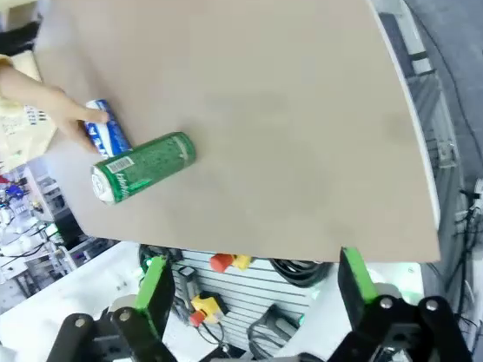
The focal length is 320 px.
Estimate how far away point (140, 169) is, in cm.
33.7
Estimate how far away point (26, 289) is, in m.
3.287
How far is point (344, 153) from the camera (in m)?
0.263
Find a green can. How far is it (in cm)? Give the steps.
Position in the image: (143, 167)
Endpoints: (135, 147), (151, 185)
Size in the image = √((151 − 135)² + (185 − 147)²) = 41 px
Physical size ≈ 4.7 cm
Distance = focal length × physical size ÷ size in the image = 320 × 4.7 ÷ 41 = 36.7 cm
